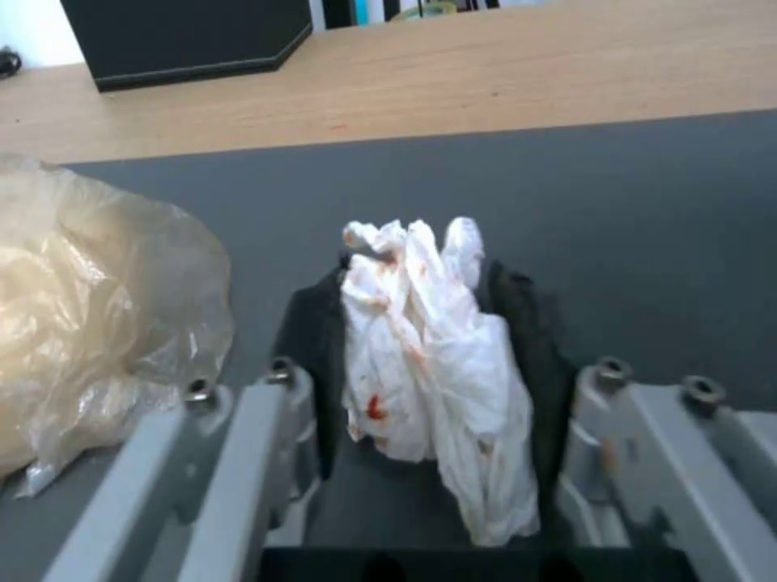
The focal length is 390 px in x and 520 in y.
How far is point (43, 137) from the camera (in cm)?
33.2
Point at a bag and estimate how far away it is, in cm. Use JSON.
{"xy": [473, 411], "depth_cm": 8.8}
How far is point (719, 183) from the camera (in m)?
0.166
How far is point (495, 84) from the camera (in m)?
0.277
